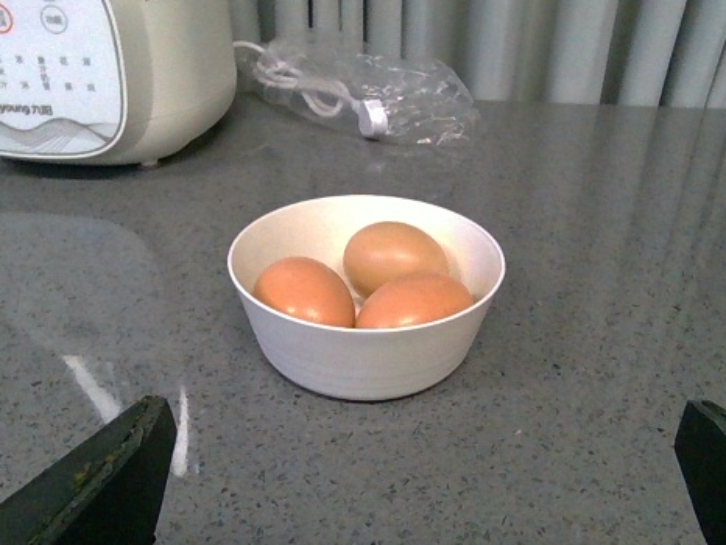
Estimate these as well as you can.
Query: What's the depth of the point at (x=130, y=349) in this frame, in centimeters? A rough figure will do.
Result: 28 centimeters from the camera.
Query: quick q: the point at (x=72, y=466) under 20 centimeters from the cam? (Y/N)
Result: Y
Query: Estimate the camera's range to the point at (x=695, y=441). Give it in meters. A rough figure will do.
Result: Its depth is about 0.10 meters.
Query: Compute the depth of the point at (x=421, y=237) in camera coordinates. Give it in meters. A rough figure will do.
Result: It's 0.29 meters away.
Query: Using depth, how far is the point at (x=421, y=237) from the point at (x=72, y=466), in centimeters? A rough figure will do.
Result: roughly 23 centimeters
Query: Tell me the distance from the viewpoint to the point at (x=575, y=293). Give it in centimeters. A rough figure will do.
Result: Somewhere near 33 centimeters.
